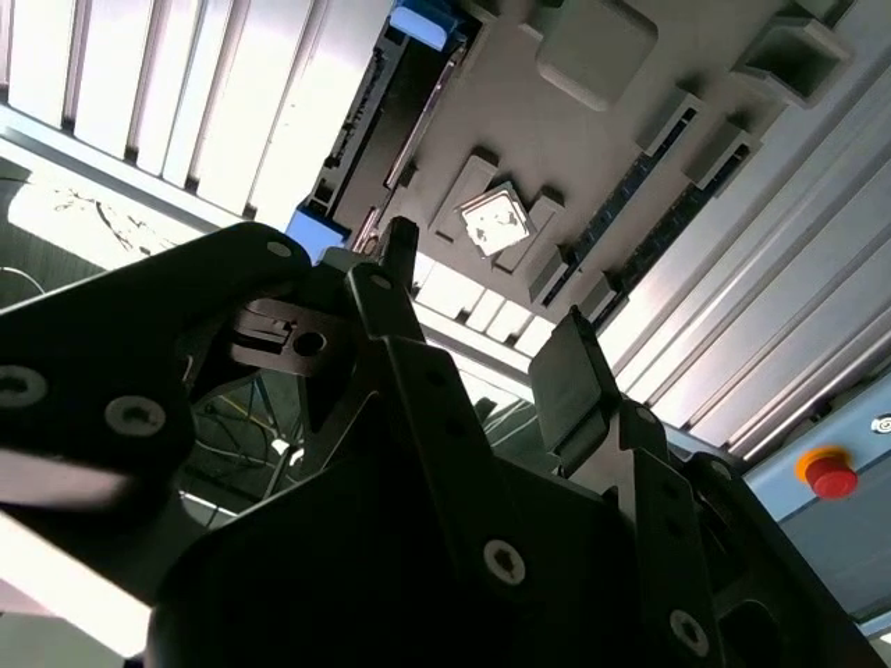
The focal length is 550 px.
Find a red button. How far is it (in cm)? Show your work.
Pixel: (831, 478)
Edges: (831, 457), (831, 498)
Apparent size = 498 − 457 = 41 px
Real size ≈ 2.9 cm
Depth = focal length × real size / apparent size = 550 × 2.9 / 41 = 38.9 cm
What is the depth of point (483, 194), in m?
0.33
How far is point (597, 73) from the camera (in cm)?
17.3
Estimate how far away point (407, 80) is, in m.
0.17
